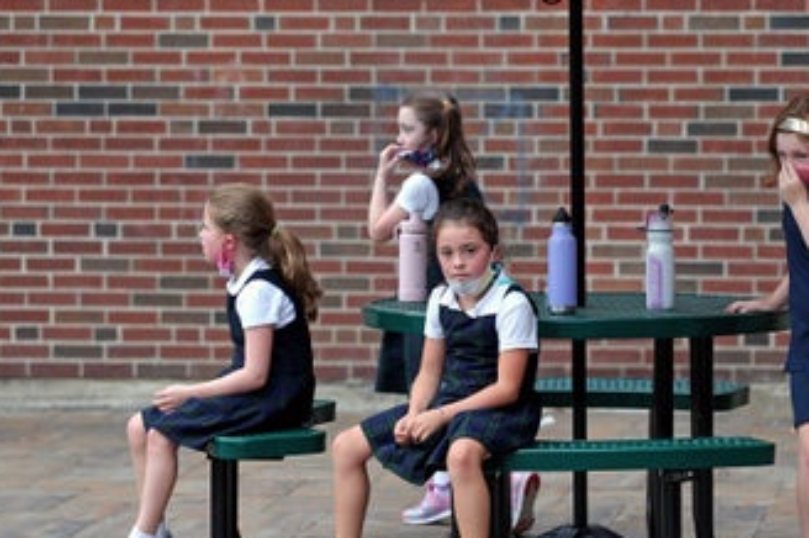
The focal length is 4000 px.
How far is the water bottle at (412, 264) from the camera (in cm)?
1213.7
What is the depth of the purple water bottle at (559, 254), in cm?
1135.6
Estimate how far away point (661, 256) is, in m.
11.48
